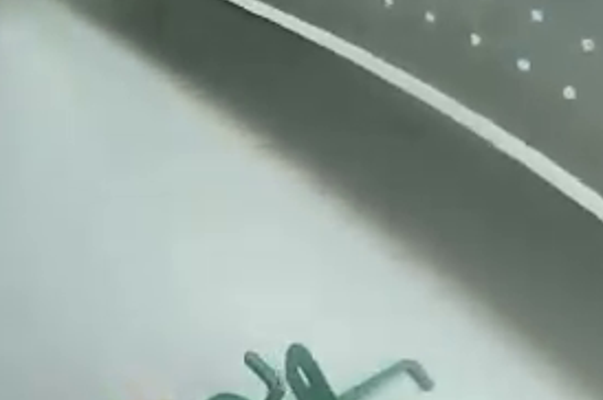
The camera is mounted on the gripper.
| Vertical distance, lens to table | 0.161 meters |
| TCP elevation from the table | 0.027 meters |
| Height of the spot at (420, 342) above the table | 0.000 meters |
